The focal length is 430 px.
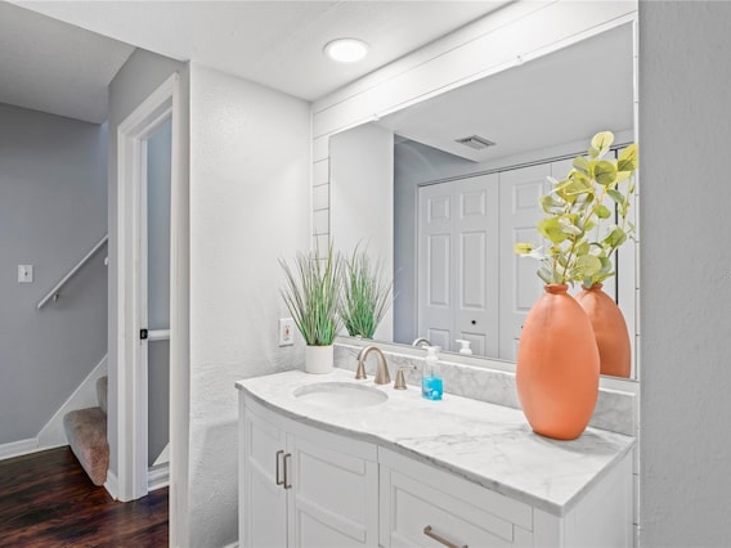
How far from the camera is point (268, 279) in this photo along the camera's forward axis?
6.26 ft

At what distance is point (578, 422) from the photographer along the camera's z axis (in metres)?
1.03

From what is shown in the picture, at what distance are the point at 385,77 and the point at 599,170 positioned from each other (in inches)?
38.1

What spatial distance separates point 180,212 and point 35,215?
1.98 meters

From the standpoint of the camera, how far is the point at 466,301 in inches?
59.7

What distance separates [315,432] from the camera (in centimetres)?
125

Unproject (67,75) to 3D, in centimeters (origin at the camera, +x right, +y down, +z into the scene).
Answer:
(-171, -114, 246)

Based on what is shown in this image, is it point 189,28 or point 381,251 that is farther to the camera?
point 381,251

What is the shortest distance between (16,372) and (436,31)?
3319 mm

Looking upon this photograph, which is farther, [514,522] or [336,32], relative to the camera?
[336,32]

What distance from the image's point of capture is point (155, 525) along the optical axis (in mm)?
2081

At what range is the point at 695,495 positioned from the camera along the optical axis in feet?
1.62

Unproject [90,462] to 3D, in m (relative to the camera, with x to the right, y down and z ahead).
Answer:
(-1.56, 1.07, 2.44)

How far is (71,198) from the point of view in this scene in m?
3.13

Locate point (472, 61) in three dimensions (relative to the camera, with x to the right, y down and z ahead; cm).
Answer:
(35, -70, 144)

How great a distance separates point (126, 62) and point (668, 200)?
2.64 meters

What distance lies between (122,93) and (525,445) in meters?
2.57

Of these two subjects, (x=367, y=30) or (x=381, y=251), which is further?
(x=381, y=251)

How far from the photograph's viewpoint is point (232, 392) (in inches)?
70.4

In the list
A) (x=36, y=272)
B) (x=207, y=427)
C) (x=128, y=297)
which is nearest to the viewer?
(x=207, y=427)

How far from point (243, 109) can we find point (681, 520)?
1876 mm

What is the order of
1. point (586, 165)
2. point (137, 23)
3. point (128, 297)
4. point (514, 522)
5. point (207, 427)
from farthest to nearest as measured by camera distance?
point (128, 297), point (207, 427), point (137, 23), point (586, 165), point (514, 522)

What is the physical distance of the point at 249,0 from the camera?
1.35 m
